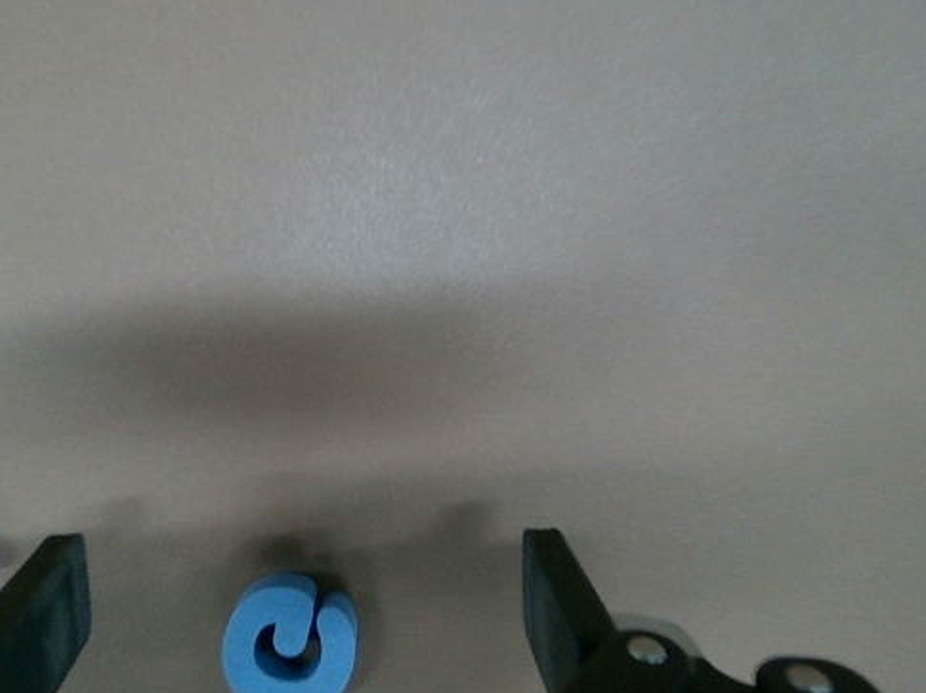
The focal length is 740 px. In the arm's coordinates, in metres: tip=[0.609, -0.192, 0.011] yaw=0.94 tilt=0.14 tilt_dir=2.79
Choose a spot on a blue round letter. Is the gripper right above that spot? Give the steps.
Blue round letter: pixel (289, 646)
Where the gripper would land: (312, 524)
Offset right in the image ≈ -0.003 m
Offset up in the image ≈ -0.022 m
Image right, in the arm's axes = (cos(yaw), sin(yaw)) = (cos(0.94), sin(0.94)) = (0.590, 0.808)
Image up, in the arm's axes = (-sin(yaw), cos(yaw)) = (-0.808, 0.590)
Move = offset right · image right + offset up · image up = -0.003 · (0.590, 0.808) + (-0.022) · (-0.808, 0.590) = (0.016, -0.015) m
Target = tip + move = (0.609, -0.192) + (0.016, -0.015) = (0.625, -0.207) m
Distance to move = √(0.016² + (-0.015)²) = 0.022 m
Lined up (within 0.02 m)? 0.022 ≥ 0.02, so no
